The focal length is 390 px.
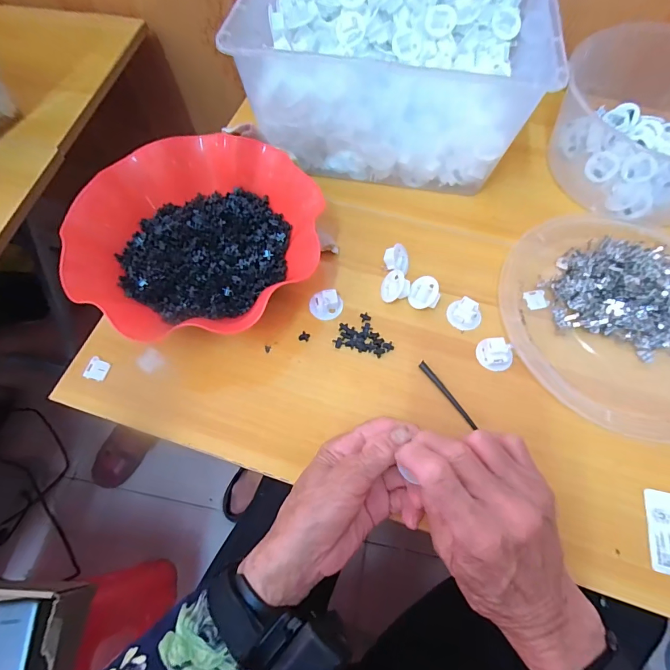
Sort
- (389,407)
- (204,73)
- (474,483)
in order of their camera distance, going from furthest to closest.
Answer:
(204,73) → (389,407) → (474,483)

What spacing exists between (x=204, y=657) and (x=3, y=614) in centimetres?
32.5

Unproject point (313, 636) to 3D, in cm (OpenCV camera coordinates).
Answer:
(-1.3, 18.4, 23.8)

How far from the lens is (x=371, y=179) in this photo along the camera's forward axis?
0.45m

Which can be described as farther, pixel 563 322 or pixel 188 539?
pixel 188 539

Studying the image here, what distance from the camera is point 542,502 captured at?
23.2 centimetres

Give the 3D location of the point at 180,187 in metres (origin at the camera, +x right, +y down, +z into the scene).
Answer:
(-0.164, -0.157, 0.416)

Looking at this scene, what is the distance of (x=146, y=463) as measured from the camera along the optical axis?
74.3 centimetres

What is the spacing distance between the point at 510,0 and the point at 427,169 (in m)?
0.19

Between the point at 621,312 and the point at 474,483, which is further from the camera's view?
the point at 621,312

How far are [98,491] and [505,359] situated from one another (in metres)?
0.76

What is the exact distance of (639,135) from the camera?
44.7 cm

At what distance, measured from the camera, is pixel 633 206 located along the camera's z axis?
414mm

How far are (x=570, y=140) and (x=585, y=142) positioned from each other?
0.073 feet

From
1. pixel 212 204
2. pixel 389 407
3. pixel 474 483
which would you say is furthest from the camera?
pixel 212 204

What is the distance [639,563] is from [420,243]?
0.33 metres

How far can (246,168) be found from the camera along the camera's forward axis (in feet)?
1.30

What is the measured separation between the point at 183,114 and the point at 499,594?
0.82m

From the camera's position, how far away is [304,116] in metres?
0.38

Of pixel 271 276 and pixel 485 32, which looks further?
pixel 485 32

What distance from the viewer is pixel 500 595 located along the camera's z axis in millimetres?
227

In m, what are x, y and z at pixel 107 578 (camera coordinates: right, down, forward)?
(-0.336, 0.359, 0.577)

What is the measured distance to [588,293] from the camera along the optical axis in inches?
14.71
